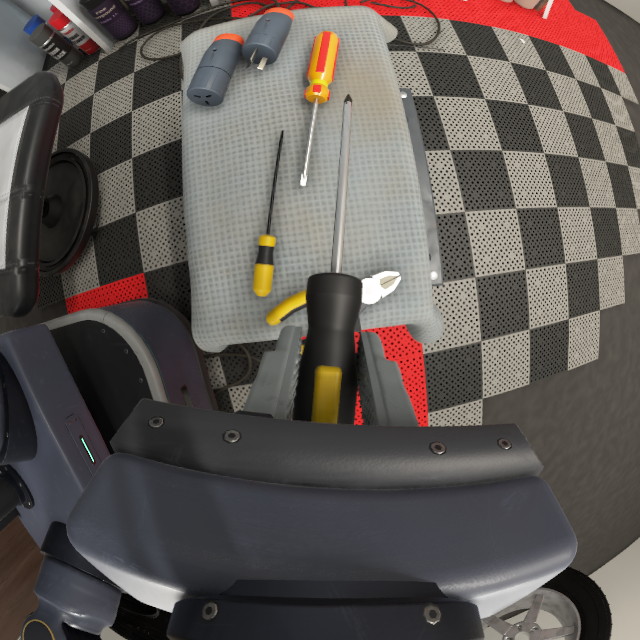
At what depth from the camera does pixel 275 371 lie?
11.7 cm

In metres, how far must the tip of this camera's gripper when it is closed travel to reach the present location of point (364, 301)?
0.13

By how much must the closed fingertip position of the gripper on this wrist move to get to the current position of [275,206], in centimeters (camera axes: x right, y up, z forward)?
(-4.9, 12.4, 12.0)

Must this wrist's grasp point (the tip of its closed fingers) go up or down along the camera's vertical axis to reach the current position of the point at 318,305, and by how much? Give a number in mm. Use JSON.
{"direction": "up", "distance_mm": 20}

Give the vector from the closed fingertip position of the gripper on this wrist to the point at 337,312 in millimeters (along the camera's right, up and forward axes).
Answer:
(3, 17, -19)

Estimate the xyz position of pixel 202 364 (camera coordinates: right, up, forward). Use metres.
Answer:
(-0.237, -0.090, 0.580)

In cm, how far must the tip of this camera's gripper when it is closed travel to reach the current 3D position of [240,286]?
16.3

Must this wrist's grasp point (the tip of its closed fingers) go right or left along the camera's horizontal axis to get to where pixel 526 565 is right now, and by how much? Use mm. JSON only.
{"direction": "right", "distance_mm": 34}

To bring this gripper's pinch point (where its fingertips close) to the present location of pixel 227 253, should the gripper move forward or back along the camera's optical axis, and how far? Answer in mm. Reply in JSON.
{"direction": "forward", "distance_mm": 127}

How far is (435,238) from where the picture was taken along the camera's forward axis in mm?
507

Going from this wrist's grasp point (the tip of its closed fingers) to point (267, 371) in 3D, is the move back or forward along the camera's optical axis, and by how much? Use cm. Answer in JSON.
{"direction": "back", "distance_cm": 4.6}

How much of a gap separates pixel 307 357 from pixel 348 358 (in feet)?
0.06

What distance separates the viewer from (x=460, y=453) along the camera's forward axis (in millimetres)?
65

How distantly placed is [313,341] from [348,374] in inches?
0.90

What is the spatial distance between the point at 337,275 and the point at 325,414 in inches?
2.58

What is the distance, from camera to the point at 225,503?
4.9 cm

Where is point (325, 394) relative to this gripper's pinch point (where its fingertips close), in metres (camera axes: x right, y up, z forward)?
(-0.003, -0.021, -0.027)

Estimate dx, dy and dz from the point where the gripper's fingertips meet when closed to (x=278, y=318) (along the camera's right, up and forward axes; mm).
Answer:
(-44, 15, 122)

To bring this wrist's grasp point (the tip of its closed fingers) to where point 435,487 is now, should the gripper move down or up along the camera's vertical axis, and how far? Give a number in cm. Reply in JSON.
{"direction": "down", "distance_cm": 2.4}

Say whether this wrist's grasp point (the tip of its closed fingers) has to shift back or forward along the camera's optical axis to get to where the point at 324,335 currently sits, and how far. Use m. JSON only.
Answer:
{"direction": "back", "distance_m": 0.019}
